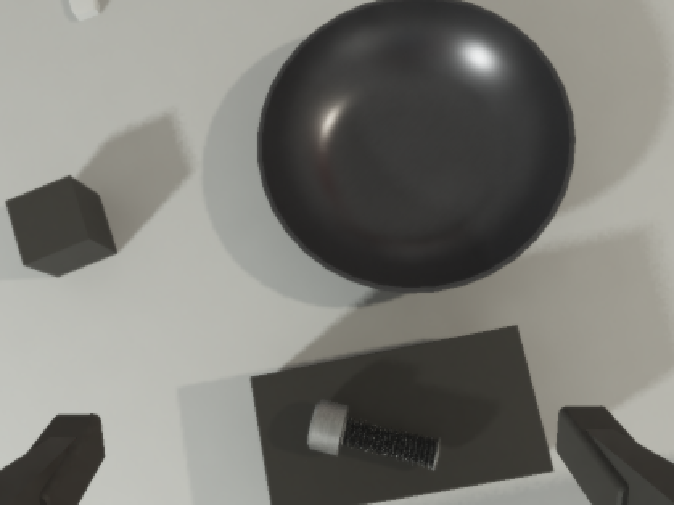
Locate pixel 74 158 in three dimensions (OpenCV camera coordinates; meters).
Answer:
(-0.178, -0.064, 0.453)

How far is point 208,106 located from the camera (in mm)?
452

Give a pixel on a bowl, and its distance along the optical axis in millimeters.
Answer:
(415,143), 431 millimeters

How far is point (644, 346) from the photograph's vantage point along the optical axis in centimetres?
39.9

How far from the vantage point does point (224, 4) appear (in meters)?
0.467

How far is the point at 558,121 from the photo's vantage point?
0.393 metres

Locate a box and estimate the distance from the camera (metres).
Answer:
(412, 398), 0.351 metres

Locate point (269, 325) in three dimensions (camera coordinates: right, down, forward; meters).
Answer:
(-0.042, 0.045, 0.419)

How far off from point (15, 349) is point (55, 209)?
101 millimetres

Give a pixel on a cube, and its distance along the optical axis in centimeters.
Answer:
(60, 227), 39.8 centimeters

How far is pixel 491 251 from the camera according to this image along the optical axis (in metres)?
0.390

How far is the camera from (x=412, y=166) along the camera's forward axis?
16.85 inches

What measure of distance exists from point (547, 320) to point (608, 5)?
0.207 meters

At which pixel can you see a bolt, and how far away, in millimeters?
(340, 430), 326 millimeters

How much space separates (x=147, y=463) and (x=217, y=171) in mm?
189

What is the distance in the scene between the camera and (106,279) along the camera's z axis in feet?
1.424

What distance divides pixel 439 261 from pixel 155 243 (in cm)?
18.2

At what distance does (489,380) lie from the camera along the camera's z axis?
349mm
